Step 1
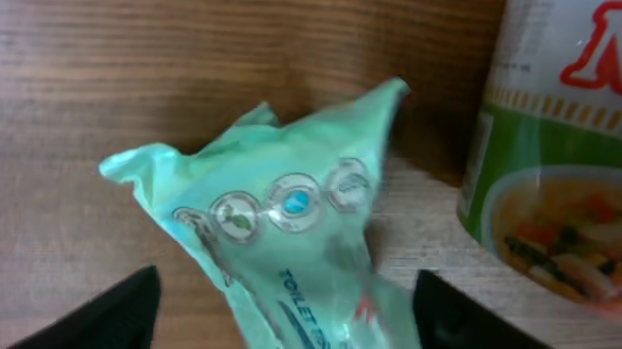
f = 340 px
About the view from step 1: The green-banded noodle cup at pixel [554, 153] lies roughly 8 cm from the fingertips.
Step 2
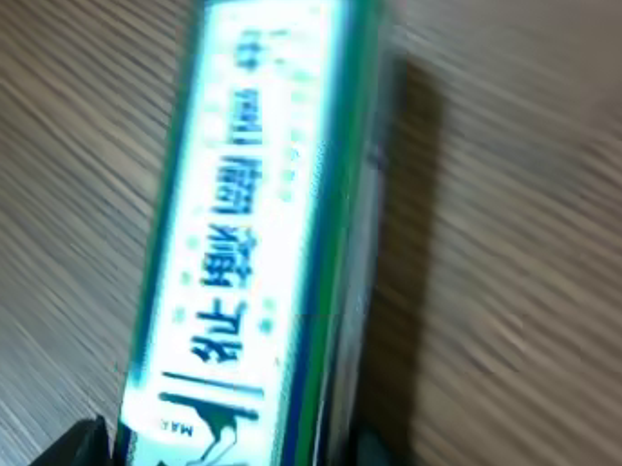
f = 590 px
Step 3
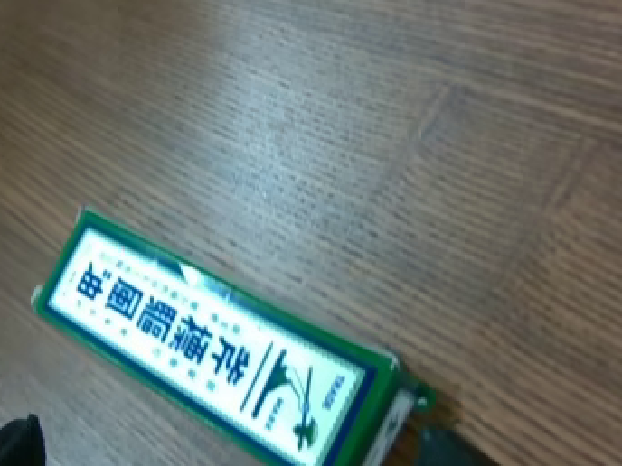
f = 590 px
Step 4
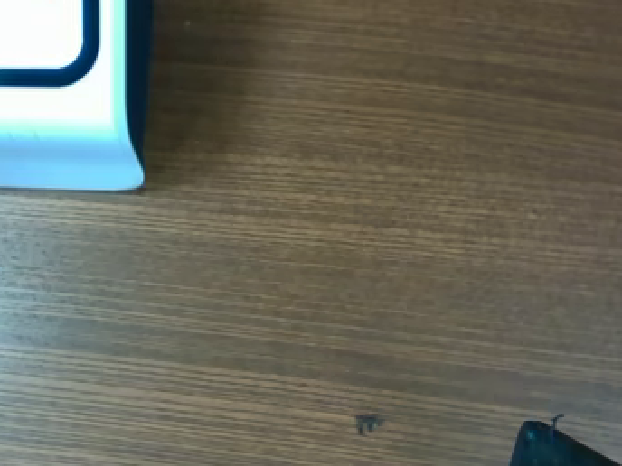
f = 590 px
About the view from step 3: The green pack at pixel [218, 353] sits 13 cm from the camera.
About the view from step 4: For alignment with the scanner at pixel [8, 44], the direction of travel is left.
